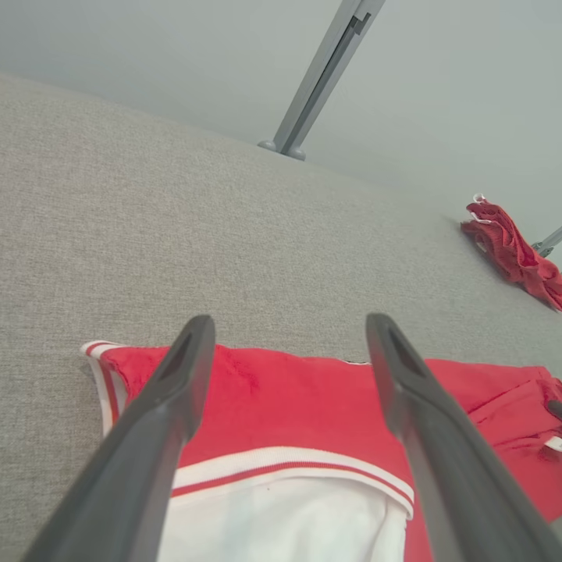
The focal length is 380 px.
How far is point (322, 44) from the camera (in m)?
0.620
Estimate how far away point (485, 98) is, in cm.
78.4
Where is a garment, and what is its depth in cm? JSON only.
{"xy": [300, 399], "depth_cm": 22.4}
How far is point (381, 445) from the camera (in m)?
0.233
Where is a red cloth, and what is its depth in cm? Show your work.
Pixel: (515, 254)
Edge pixels: (500, 273), (529, 245)
Size in pixels = sqrt((529 - 500)^2 + (273 - 245)^2) = 40 px
Real size ≈ 5.1 cm
Depth = focal length * real size / size in pixels = 380 * 5.1 / 40 = 48.4 cm
